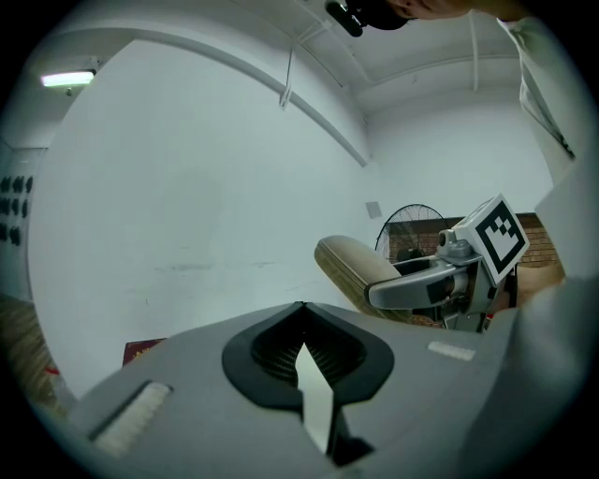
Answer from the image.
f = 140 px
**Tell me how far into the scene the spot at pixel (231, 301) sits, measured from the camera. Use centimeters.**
The camera is 48 centimeters from the spot at pixel (231, 301).

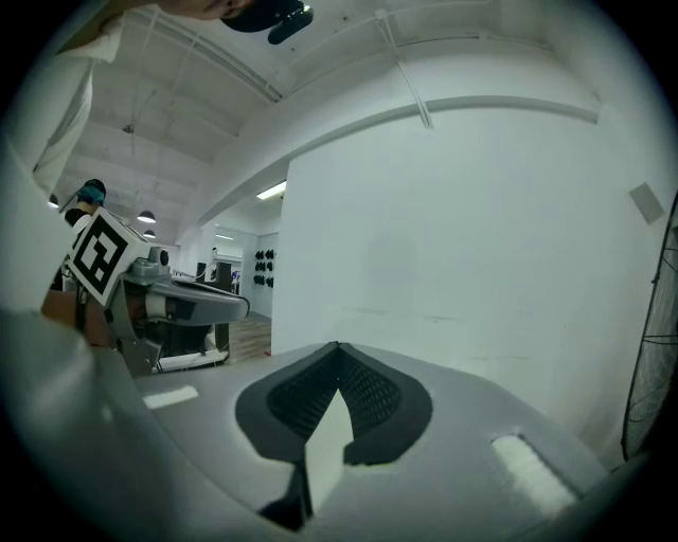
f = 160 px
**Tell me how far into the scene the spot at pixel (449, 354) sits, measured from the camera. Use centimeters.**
The camera is 49 centimeters from the spot at pixel (449, 354).

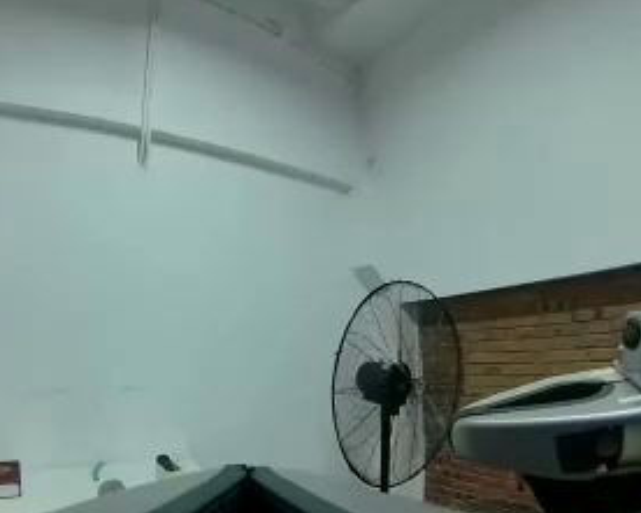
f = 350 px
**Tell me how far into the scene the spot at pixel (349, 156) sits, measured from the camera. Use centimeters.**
The camera is 211 centimeters from the spot at pixel (349, 156).

